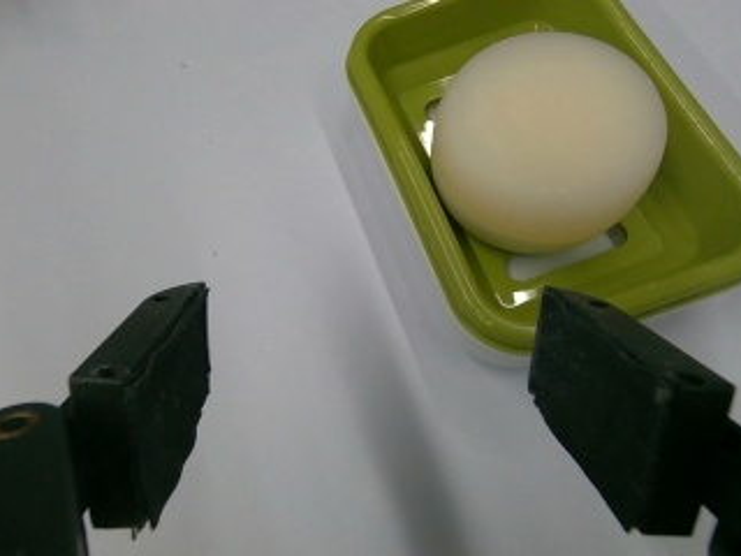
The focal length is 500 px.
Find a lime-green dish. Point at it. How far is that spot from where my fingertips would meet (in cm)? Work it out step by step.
Where the fingertips would meet: at (360, 316), depth ≈ 11.2 cm
Lime-green dish: at (698, 228), depth ≈ 15.6 cm
Ahead = object depth - fingertip depth = 15.6 - 11.2 = 4.4 cm
Right of the fingertips ≈ 11.0 cm
Down from the fingertips ≈ -2.4 cm
Distance = sqrt(ahead^2 + right^2 + down^2) = sqrt(4.4^2 + 11.0^2 + (-2.4)^2) = 12.1 cm
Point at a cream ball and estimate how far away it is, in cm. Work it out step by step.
Pixel: (547, 144)
Opposite edges: (434, 142), (665, 142)
Size in the image = 665 - 434 = 231 px
Real size ≈ 6.4 cm
Distance from the camera = focal length * real size / size in the image = 500 * 6.4 / 231 = 13.9 cm
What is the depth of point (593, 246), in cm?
16.9
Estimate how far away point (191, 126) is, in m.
0.215
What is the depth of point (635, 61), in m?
0.161
